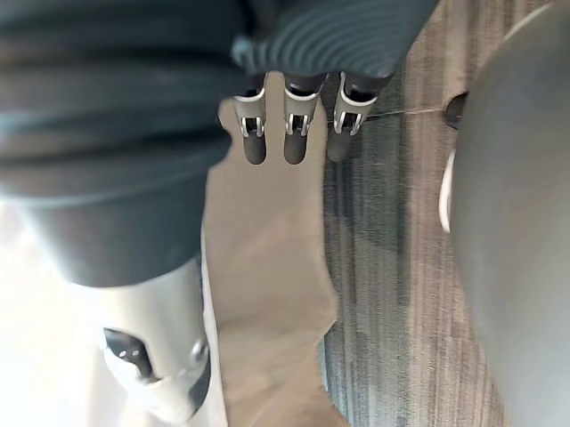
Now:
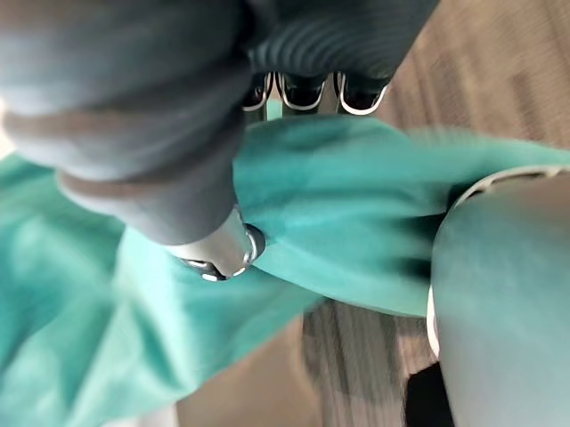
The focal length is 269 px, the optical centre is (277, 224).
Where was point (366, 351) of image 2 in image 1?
[374, 260]
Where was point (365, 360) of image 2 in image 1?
[372, 268]
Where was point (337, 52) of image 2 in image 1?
on the gripper
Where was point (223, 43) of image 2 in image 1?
on the gripper
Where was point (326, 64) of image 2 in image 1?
on the gripper
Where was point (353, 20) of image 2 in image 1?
on the gripper
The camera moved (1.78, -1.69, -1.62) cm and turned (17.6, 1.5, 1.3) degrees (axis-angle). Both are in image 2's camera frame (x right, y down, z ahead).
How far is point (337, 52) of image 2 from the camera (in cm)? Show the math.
Match in image 1: it moves with the camera, so can't triangulate
Estimated depth ≈ 6.1 cm
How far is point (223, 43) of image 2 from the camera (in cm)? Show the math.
Match in image 1: it moves with the camera, so can't triangulate
Estimated depth ≈ 4.5 cm
